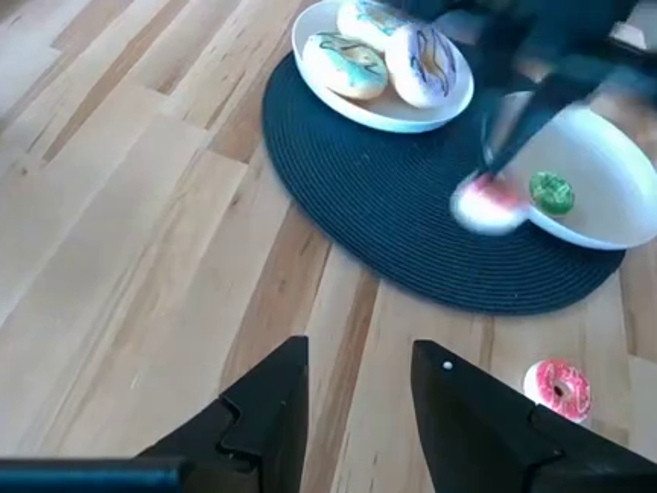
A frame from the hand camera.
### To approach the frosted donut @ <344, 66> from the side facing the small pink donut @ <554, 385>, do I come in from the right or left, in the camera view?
right

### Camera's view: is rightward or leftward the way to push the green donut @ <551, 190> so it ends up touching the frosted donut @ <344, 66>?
leftward

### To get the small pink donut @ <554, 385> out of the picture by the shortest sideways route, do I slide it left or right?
right

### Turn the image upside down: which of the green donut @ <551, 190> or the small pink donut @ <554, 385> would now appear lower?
the green donut

